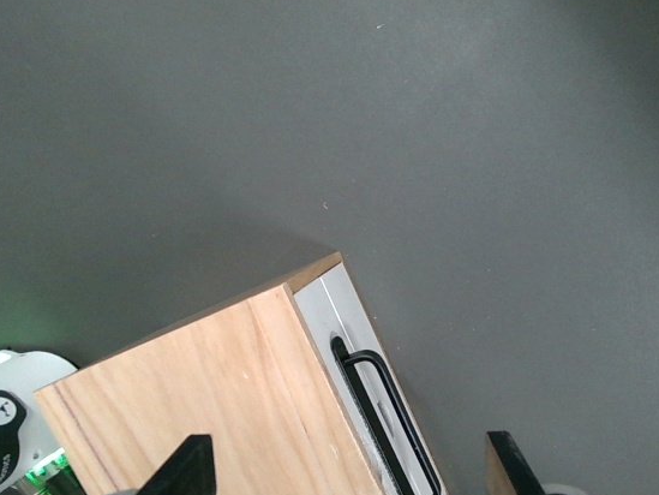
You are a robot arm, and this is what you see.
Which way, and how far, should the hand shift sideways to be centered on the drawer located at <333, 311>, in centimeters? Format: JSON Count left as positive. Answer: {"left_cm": 3.6}
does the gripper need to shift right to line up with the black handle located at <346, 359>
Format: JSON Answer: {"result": false}
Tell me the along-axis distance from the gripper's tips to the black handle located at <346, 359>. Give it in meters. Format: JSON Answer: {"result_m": 0.246}
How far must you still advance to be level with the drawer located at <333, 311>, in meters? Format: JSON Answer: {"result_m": 0.288}
